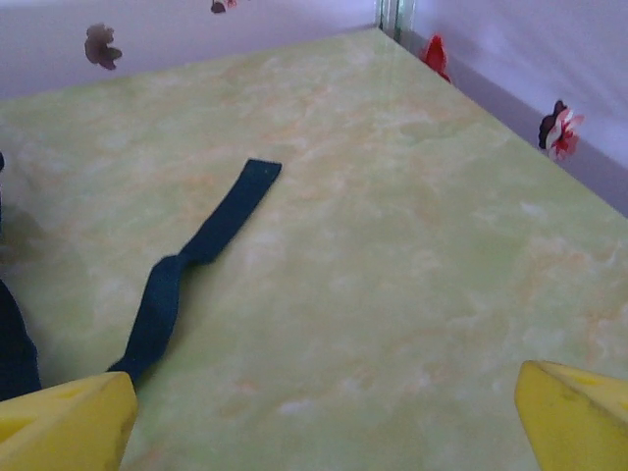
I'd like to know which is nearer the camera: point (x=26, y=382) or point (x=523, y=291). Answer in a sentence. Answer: Between point (x=26, y=382) and point (x=523, y=291), the lens is nearest to point (x=26, y=382).
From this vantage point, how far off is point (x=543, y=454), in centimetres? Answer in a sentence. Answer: The photo places point (x=543, y=454) at a depth of 8.4 cm.
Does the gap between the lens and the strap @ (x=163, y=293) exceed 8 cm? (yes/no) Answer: Yes.
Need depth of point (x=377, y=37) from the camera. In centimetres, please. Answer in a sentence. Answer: The depth of point (x=377, y=37) is 40.9 cm.
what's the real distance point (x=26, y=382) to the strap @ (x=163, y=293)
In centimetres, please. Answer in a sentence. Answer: distance from point (x=26, y=382) to the strap @ (x=163, y=293) is roughly 6.4 cm
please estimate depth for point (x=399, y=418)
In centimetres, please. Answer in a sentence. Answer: The distance from the camera to point (x=399, y=418) is 15.0 cm.
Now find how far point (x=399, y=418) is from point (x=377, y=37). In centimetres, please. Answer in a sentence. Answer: The distance from point (x=377, y=37) to point (x=399, y=418) is 38.8 cm.
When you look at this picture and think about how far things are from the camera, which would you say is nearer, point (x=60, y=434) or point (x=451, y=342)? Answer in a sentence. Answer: In this photo, of point (x=60, y=434) and point (x=451, y=342), the one closer to the camera is point (x=60, y=434).
